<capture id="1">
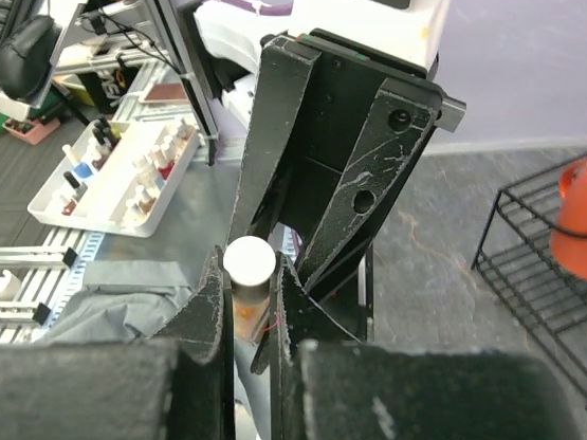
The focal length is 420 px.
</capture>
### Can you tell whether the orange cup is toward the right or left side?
right

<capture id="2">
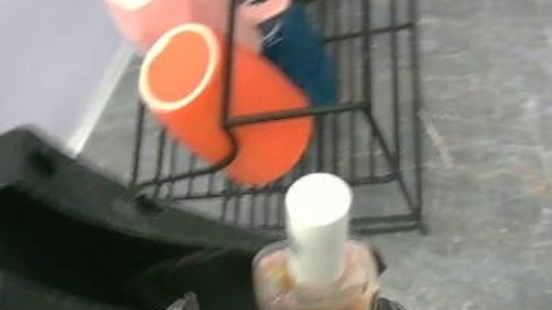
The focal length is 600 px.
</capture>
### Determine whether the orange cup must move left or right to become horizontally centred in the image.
right

